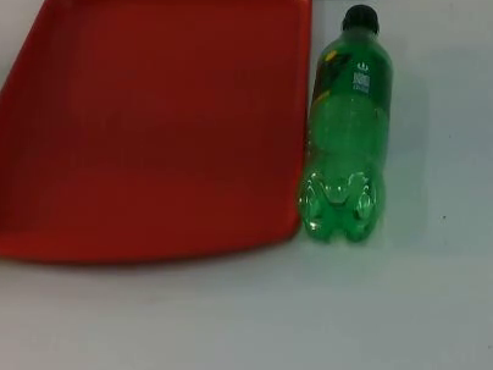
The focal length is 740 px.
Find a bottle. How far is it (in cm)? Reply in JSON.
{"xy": [347, 136], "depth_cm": 50.7}
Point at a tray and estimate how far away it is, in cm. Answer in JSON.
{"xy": [138, 99], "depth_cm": 63.1}
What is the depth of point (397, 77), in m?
0.63
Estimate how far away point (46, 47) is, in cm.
68.0
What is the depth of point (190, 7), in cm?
71.9
